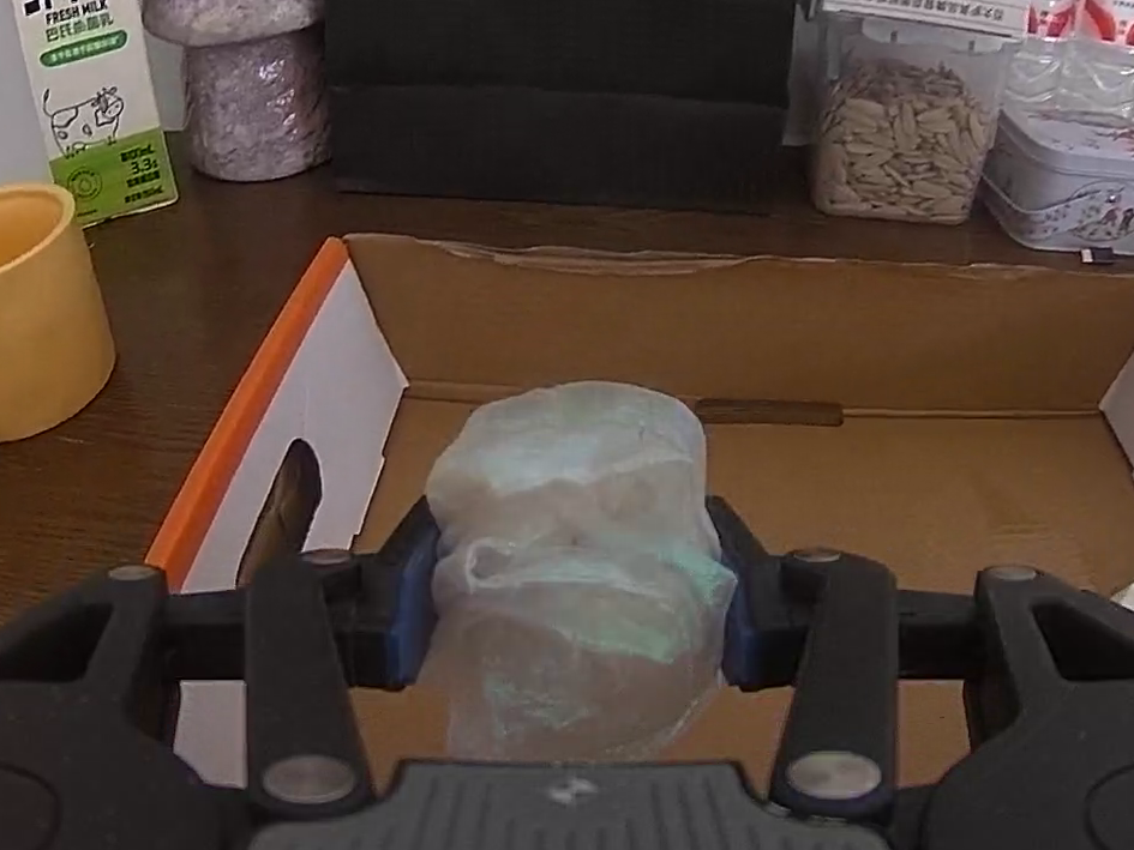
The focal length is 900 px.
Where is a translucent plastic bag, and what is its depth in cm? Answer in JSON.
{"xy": [582, 586], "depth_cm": 10.8}
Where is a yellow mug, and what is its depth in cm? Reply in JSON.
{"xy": [3, 337], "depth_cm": 29.6}
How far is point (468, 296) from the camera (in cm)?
32.5
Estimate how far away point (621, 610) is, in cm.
10.7
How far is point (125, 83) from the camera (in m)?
0.45
